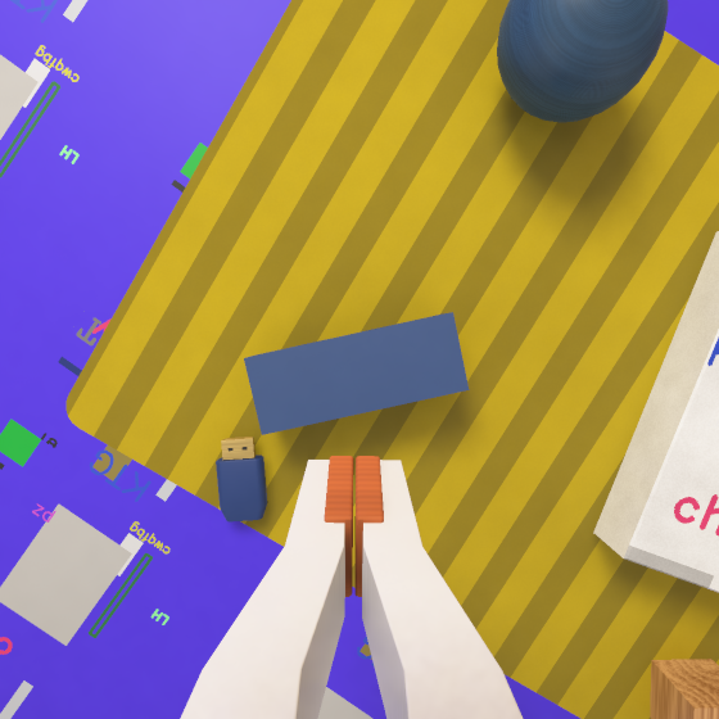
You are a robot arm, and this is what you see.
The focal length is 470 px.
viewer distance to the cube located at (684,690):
20 centimeters
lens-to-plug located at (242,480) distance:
21 centimeters
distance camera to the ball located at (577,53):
15 centimeters
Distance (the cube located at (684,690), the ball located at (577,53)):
26 centimeters
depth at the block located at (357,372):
19 centimeters
